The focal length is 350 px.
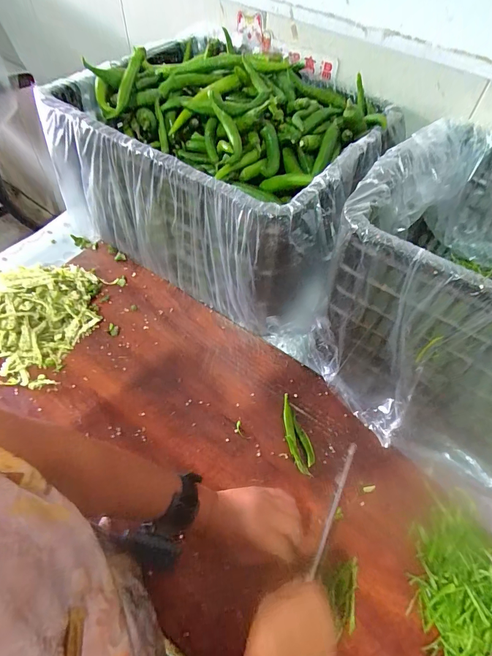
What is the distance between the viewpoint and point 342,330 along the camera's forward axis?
47.5cm

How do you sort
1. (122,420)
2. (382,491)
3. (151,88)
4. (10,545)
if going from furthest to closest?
(151,88) → (122,420) → (382,491) → (10,545)

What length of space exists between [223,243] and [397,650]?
0.541 meters

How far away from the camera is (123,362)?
576 mm

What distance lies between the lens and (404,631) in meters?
0.382

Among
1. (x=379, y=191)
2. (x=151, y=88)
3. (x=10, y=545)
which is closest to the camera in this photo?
(x=10, y=545)

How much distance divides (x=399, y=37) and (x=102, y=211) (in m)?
0.538

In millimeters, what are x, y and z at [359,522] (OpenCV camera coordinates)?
(151, 259, 445)

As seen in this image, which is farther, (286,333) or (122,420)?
(286,333)

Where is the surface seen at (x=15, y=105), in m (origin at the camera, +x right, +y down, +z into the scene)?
(-0.695, -0.670, 1.110)

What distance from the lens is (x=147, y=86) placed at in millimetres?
569

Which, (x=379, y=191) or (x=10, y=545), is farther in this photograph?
(x=379, y=191)

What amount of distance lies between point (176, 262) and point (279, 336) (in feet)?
0.753

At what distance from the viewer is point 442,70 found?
526 mm

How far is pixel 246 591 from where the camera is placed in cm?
39.8

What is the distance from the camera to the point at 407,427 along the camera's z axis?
507 millimetres

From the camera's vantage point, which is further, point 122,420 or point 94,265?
point 94,265

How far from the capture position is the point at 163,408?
53.3cm

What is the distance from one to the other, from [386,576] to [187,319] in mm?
478

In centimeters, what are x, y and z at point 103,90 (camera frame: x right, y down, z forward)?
(-21.5, -35.9, 55.4)

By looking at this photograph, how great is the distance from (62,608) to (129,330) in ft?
1.431

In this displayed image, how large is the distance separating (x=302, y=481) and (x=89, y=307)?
456mm

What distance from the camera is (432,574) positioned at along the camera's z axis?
1.343 ft
